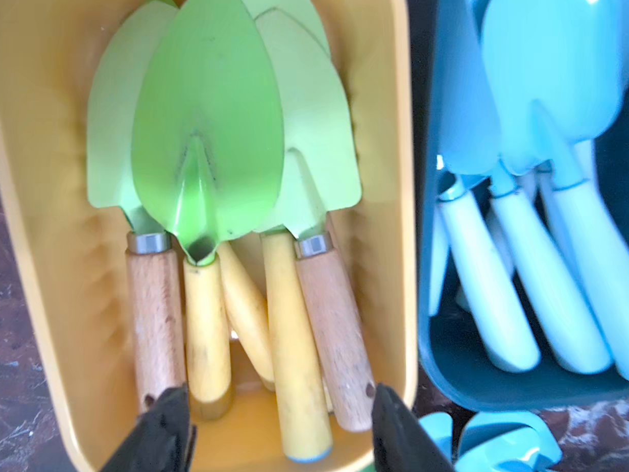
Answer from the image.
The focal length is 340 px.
Input: Find the distance between the spot at pixel [21, 415] and the camera. Give it in centimetres. Roughly is fine.
Output: 20 cm
Input: From the camera, how far is the spot at pixel [103, 383]? Give it in centimetres. Roughly is fine.
Output: 17 cm
Input: Please compute the straight-line distance between the spot at pixel [21, 415] and the spot at pixel [263, 430]. Give it in centimetres. Roughly is fine.
Output: 15 cm
Input: So which is further, the spot at pixel [263, 430] or the spot at pixel [419, 404]?
Output: The spot at pixel [419, 404]
